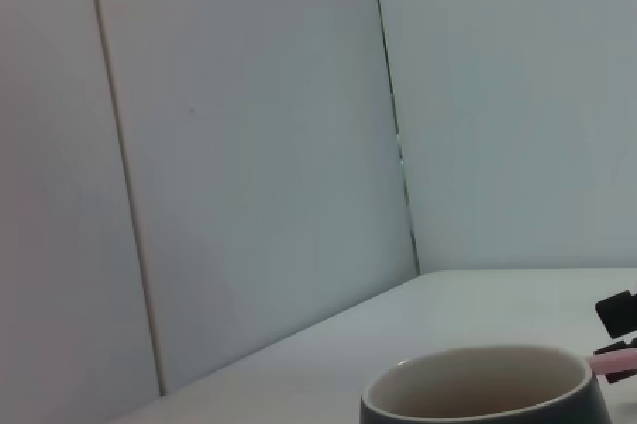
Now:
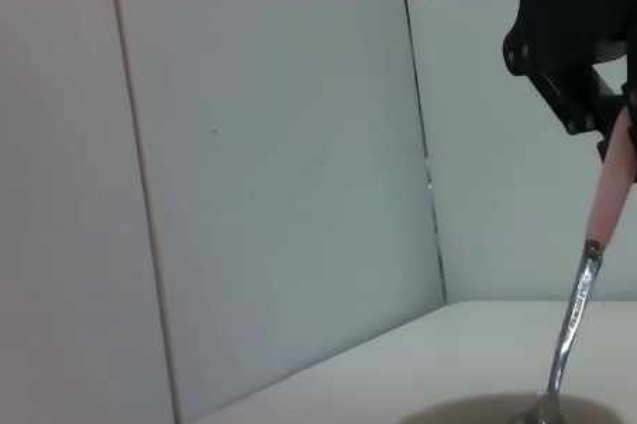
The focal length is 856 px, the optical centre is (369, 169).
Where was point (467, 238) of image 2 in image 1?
[438, 211]
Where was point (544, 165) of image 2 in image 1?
[512, 139]
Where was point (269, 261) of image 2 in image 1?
[249, 235]
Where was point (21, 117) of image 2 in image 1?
[7, 98]
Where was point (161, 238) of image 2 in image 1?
[144, 214]
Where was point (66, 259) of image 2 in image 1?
[54, 235]
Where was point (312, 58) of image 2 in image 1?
[286, 37]
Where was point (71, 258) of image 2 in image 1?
[58, 234]
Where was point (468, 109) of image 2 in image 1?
[438, 85]
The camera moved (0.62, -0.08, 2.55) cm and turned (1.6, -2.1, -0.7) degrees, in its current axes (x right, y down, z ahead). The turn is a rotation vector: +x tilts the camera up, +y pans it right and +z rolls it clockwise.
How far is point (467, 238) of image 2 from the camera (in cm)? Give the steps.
Match in image 1: (438, 211)
Lens distortion: small
Without the rotation = (438, 211) rotated by (-1.6, 2.1, 0.7) degrees = (469, 236)
Disparity in x = 469 - 467 = 2 px, too small to triangulate
Estimated depth ~ 91.1 cm
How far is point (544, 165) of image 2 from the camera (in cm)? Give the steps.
Match in image 1: (512, 139)
Lens distortion: small
Without the rotation = (512, 139) rotated by (-1.6, 2.1, 0.7) degrees = (545, 165)
Disparity in x = 545 - 544 = 1 px, too small to triangulate
Estimated depth ~ 84.8 cm
